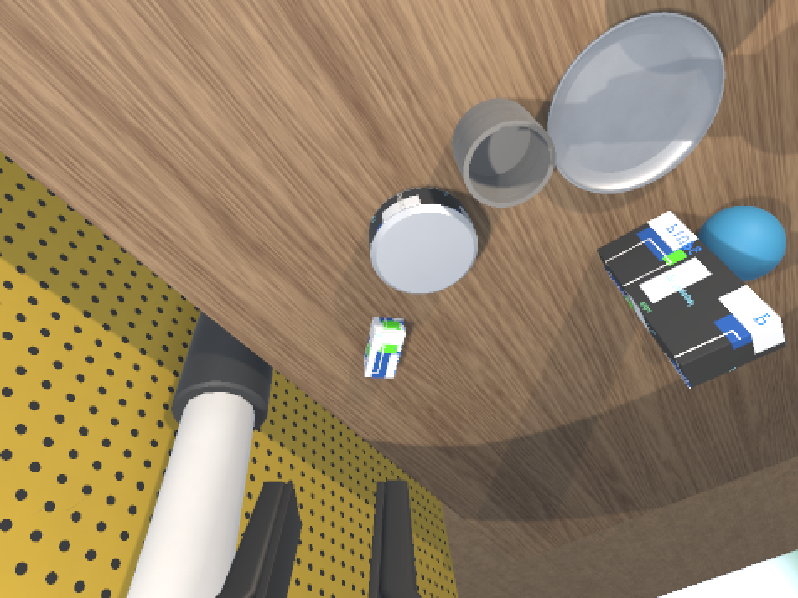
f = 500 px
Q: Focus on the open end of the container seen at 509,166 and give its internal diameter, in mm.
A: 56
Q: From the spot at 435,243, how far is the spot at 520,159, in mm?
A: 92
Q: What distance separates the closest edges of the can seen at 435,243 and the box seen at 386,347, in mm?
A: 55
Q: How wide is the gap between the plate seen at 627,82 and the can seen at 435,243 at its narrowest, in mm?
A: 75
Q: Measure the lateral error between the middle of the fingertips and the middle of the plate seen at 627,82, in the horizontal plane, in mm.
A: 216
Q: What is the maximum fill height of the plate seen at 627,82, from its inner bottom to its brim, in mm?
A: 9
